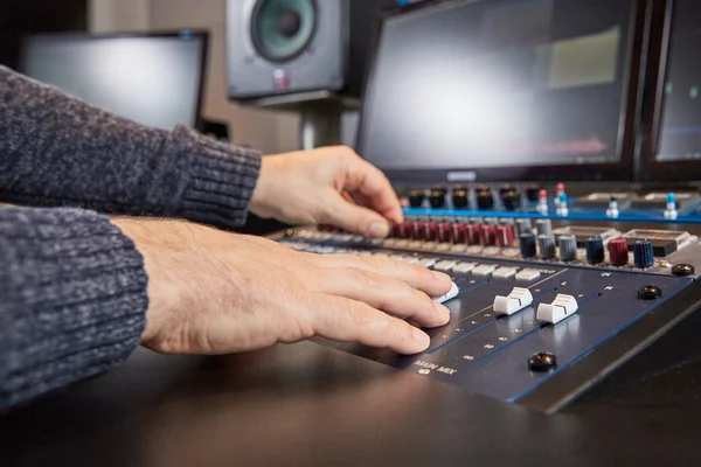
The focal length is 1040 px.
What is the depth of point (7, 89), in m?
0.952
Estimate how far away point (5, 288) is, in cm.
65.5
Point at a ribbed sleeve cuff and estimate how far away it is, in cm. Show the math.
Position in the image: (217, 180)
Opposite edges: (208, 138), (228, 225)
Apparent size = √((228 − 208)² + (225 − 138)²) = 89 px
True size ≈ 8.5 cm
Depth = focal length × true size ÷ apparent size = 1040 × 8.5 ÷ 89 = 99.3 cm
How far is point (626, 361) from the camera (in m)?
0.676
